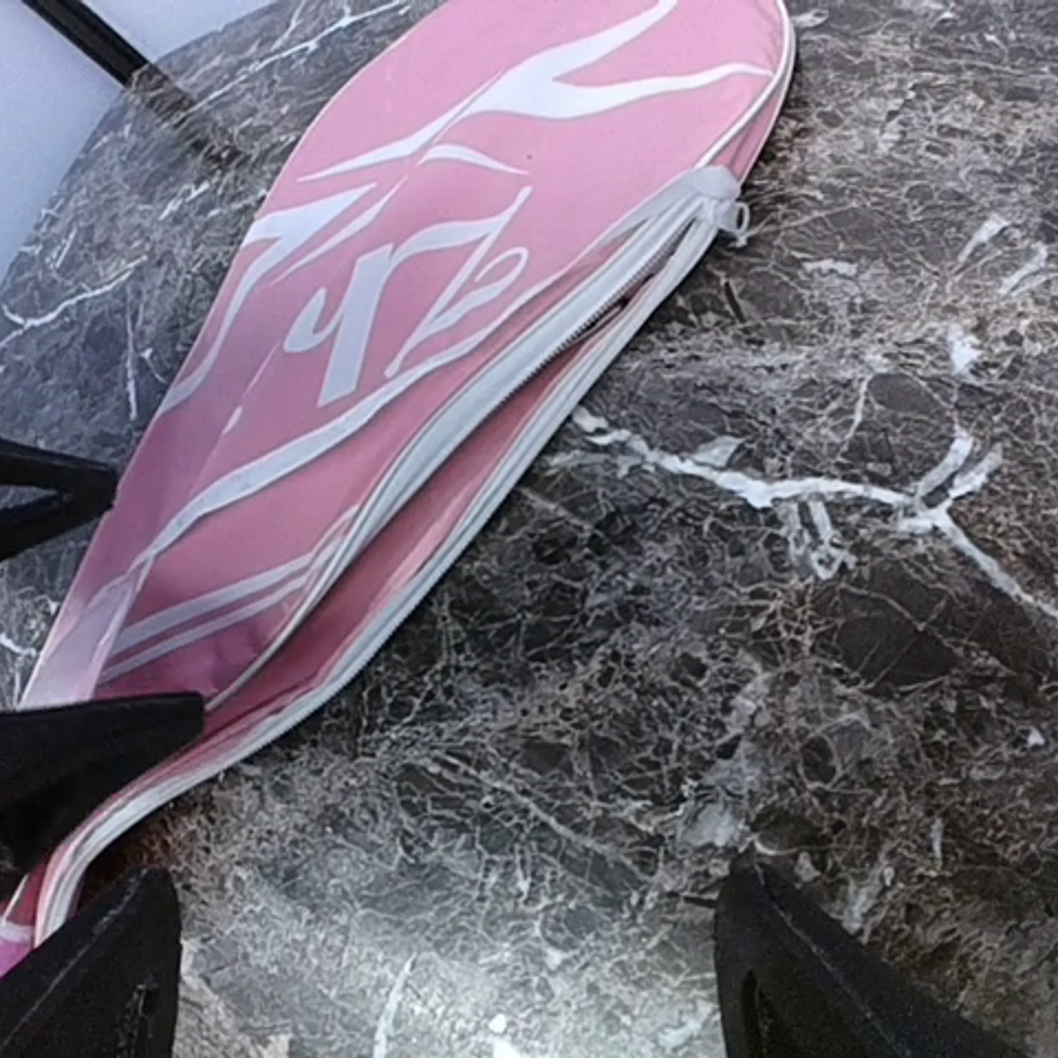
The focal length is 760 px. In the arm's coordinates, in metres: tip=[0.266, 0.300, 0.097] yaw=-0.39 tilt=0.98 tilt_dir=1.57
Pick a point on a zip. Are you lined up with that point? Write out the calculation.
Zip: at (620, 309)
Spot straight below the gripper: (633, 882)
Gap right in the image ≈ 0.016 m
Gap up in the image ≈ 0.153 m
Image right, in the arm's axes = (cos(yaw), sin(yaw)) = (cos(-0.39), sin(-0.39)) = (0.925, -0.380)
Image up, in the arm's axes = (-sin(yaw), cos(yaw)) = (0.380, 0.925)
Move = gap right × image right + gap up × image up = 0.016 × (0.925, -0.380) + 0.153 × (0.380, 0.925) = (0.073, 0.135) m
Goal = tip + move = (0.266, 0.300) + (0.073, 0.135) = (0.339, 0.435) m
Length of the move = √(0.073² + 0.135²) = 0.153 m
Lined up (within 0.02 m)? 0.153 ≥ 0.02, so no
